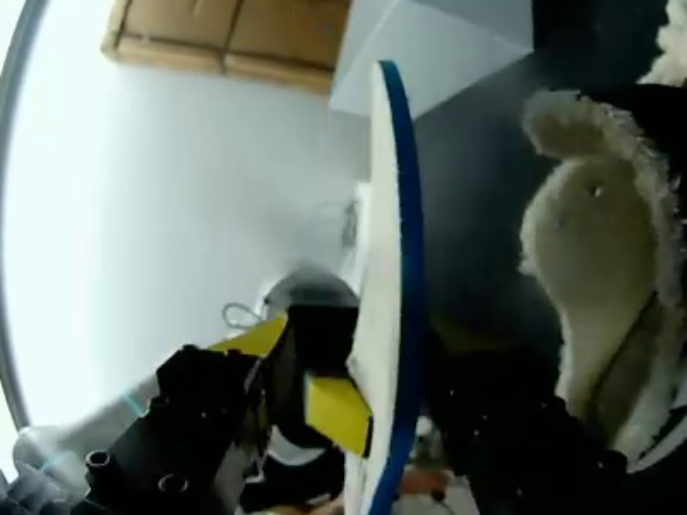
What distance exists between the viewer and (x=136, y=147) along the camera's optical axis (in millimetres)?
1339

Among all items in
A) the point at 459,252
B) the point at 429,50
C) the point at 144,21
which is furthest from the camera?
the point at 144,21

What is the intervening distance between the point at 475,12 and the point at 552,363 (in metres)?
0.295

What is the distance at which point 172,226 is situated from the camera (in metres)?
1.450

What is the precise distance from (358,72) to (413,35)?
0.131 m

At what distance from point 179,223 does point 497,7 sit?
147.4 centimetres

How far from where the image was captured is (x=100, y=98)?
49.27 inches

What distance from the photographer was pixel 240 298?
1582 mm

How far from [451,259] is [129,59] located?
154.5cm

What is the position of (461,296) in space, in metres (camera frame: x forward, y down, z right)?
(0.363, 0.044, 0.121)

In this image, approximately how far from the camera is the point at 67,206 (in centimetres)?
134.5

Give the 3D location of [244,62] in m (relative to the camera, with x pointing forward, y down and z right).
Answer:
(1.202, -0.727, -0.391)

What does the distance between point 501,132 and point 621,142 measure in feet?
0.961

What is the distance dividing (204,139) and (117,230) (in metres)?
0.587

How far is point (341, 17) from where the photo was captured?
3.881 ft

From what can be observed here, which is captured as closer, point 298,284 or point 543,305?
point 543,305

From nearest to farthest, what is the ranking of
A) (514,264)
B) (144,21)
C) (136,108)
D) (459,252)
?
(514,264) < (459,252) < (144,21) < (136,108)

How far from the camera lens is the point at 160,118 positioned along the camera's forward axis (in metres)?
1.324

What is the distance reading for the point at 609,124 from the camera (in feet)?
0.199

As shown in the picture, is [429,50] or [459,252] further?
[459,252]

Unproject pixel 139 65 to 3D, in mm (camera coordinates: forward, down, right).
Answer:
(1244, -789, -915)

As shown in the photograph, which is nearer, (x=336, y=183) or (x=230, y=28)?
(x=230, y=28)

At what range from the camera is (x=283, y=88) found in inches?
53.45
